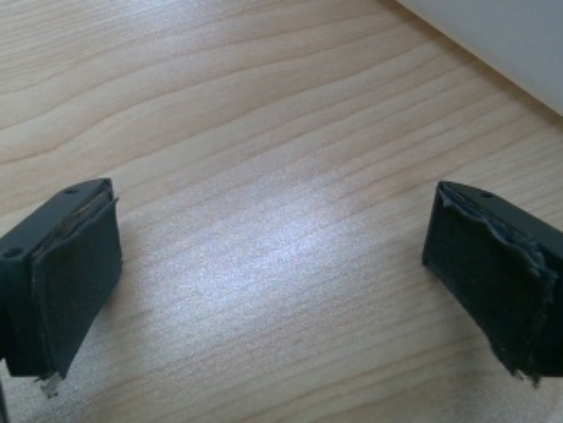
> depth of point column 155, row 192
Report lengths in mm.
The depth is 107mm.
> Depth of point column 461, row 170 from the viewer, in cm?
The depth is 12.0cm.
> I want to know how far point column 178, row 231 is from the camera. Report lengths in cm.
Maybe 10.3cm.
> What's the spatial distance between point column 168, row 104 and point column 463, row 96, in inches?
Straight line: 3.8in.
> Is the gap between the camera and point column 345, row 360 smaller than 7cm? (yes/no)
no
